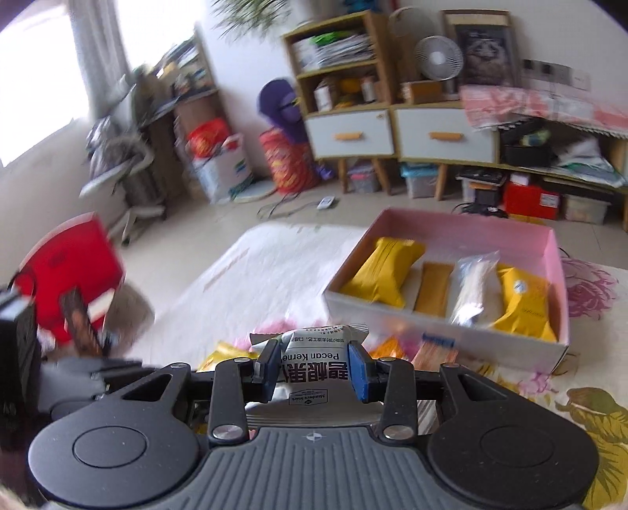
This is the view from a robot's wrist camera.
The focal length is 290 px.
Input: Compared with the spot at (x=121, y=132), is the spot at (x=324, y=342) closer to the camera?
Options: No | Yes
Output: Yes
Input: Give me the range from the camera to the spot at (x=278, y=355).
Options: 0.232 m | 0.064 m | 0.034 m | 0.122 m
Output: 0.122 m
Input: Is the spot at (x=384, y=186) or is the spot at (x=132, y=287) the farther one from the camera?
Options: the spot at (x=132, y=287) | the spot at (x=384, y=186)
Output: the spot at (x=384, y=186)
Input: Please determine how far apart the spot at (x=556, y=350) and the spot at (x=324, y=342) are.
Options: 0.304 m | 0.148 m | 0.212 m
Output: 0.212 m
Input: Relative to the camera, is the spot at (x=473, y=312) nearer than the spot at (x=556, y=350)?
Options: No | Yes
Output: No
